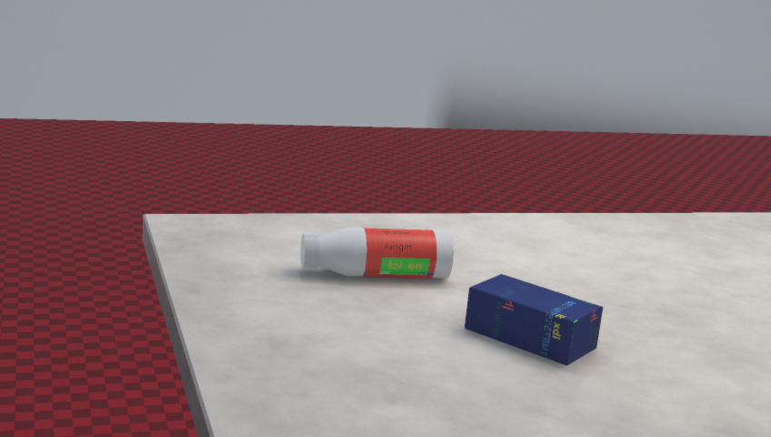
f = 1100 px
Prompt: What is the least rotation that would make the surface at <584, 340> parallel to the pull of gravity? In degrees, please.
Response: 0°

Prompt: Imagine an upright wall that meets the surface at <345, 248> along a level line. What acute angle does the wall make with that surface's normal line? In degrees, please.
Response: 65°

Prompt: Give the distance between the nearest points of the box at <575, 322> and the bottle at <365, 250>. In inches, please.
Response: 2.7 inches

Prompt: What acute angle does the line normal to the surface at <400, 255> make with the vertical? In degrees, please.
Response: 76°

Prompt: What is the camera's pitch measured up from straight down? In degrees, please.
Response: 73°

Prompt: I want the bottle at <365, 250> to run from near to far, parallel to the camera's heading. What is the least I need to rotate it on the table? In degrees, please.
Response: 78°

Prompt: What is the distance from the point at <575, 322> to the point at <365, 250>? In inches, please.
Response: 8.3 inches

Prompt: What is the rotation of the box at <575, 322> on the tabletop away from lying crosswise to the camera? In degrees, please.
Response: 37°

